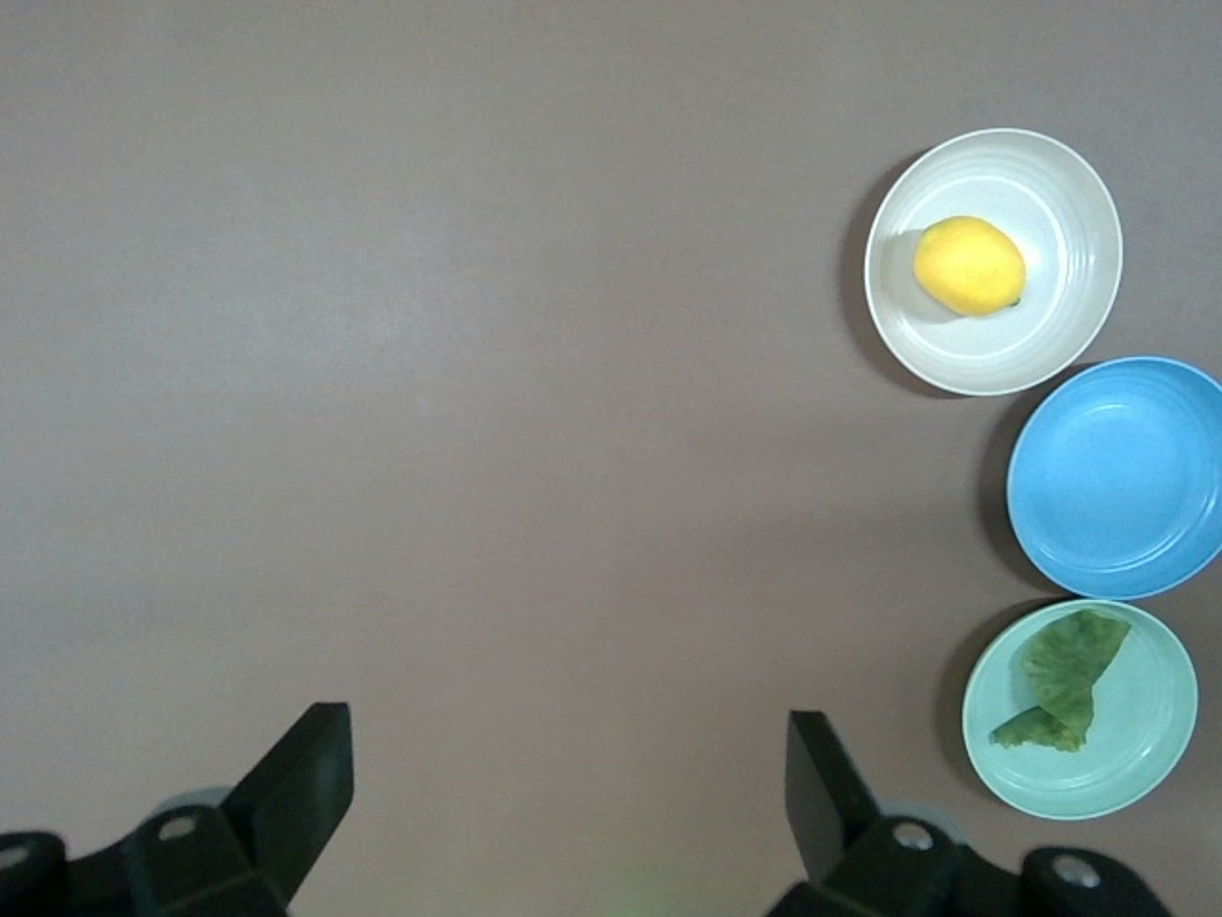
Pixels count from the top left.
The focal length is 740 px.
The pale green plate @ 1146,736 is the target; the vertical direction the yellow lemon needs to travel in the image is down.
The answer for where the pale green plate @ 1146,736 is vertically in the image relative to the beige plate @ 995,342 is down.
Centring the yellow lemon horizontally in the photo means moving it to the left.
